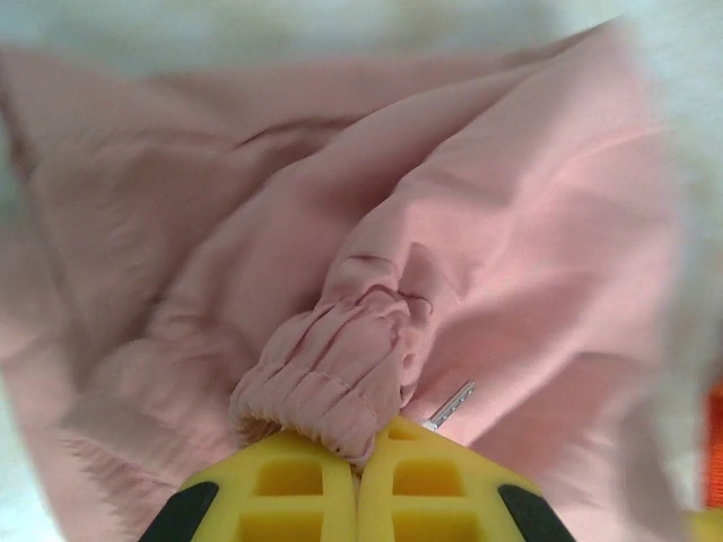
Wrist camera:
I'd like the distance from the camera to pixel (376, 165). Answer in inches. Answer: The depth is 6.9 in.
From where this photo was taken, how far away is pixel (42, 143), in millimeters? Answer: Roughly 134 mm from the viewpoint.
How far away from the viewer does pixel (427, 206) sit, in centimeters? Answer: Its depth is about 15.6 cm.
